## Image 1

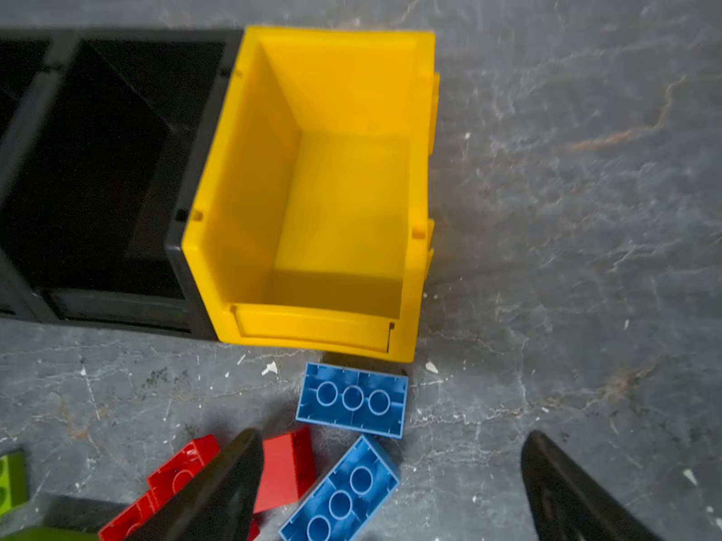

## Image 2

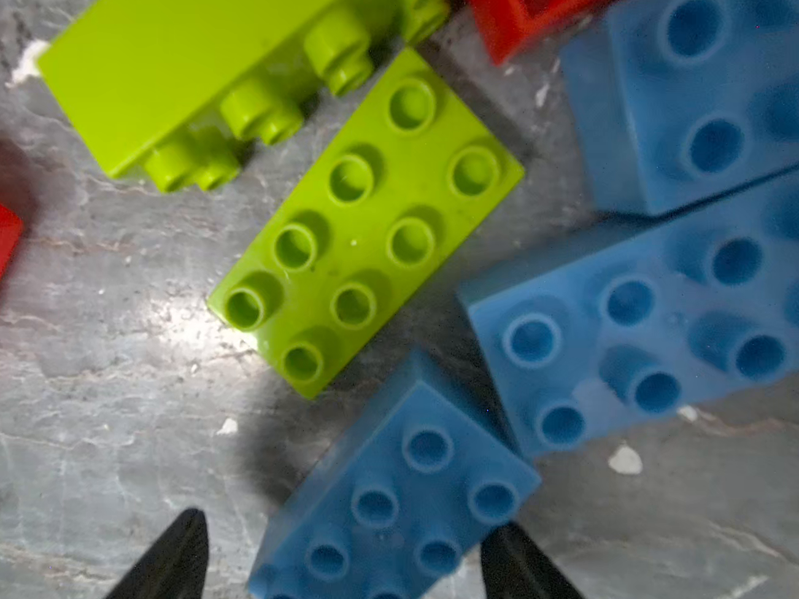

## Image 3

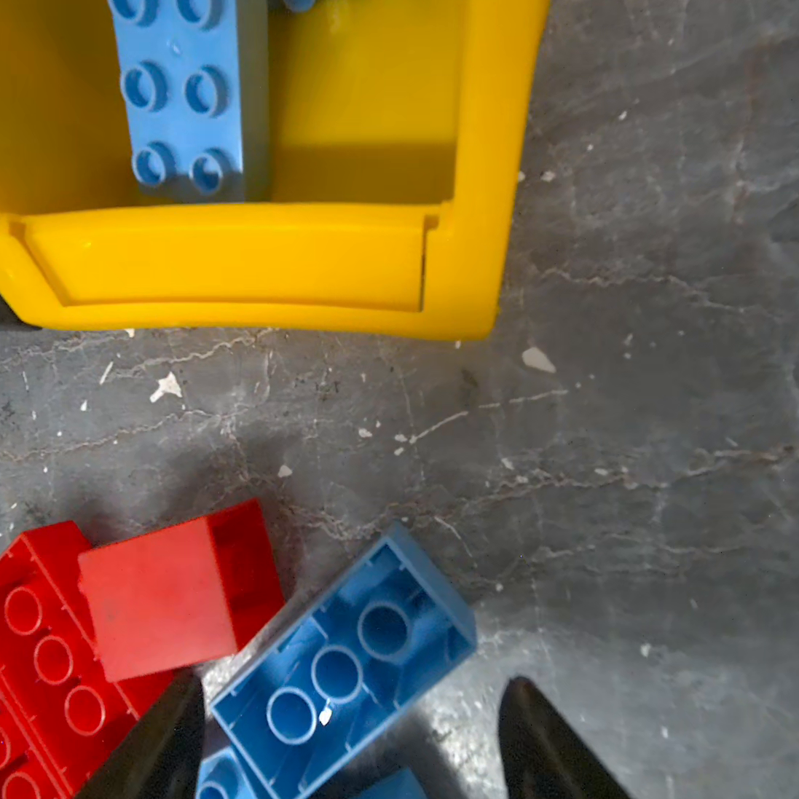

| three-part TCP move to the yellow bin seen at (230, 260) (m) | left: 0.026, up: 0.068, forward: 0.048 |
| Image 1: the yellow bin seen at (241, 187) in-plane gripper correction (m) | left: 0.090, up: 0.047 |
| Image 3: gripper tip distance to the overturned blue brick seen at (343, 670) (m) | 0.030 |
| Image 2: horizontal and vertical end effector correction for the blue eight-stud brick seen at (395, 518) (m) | right: 0.011, up: 0.014 |
